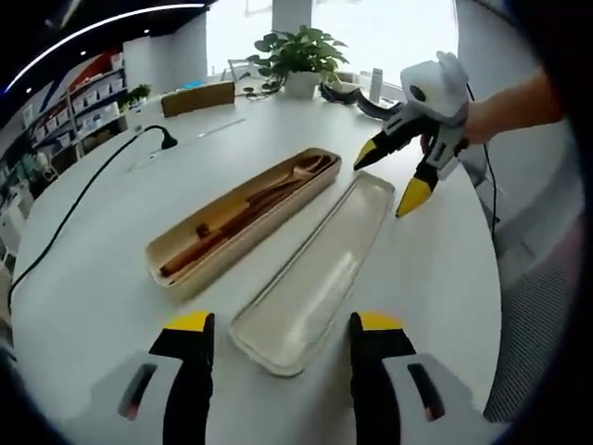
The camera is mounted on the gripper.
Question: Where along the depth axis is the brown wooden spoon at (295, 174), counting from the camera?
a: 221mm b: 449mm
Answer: a: 221mm

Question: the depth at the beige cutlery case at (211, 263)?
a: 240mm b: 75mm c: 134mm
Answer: c: 134mm

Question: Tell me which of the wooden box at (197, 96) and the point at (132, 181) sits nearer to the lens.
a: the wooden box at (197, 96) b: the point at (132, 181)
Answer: b: the point at (132, 181)

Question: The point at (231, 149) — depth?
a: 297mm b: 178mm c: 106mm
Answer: a: 297mm

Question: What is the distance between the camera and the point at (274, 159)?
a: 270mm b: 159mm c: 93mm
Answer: a: 270mm

